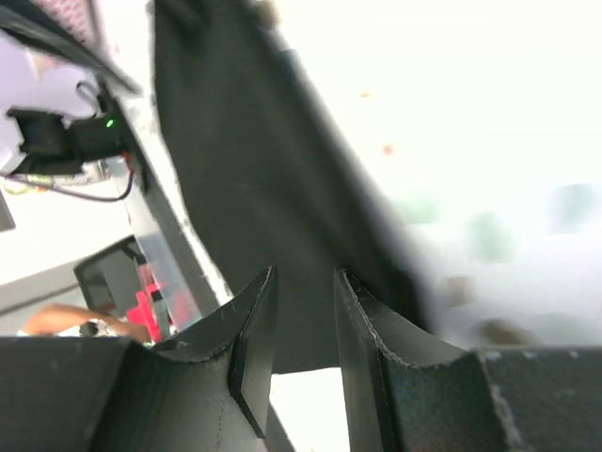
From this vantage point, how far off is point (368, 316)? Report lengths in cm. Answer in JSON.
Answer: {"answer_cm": 9.6}
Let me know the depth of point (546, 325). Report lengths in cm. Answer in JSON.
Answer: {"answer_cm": 9.8}
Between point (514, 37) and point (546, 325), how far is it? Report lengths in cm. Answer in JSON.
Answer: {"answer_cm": 7.2}
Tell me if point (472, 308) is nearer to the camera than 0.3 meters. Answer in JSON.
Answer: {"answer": true}
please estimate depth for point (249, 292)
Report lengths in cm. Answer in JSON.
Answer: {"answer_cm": 11.6}
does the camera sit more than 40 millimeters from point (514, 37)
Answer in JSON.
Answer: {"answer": true}
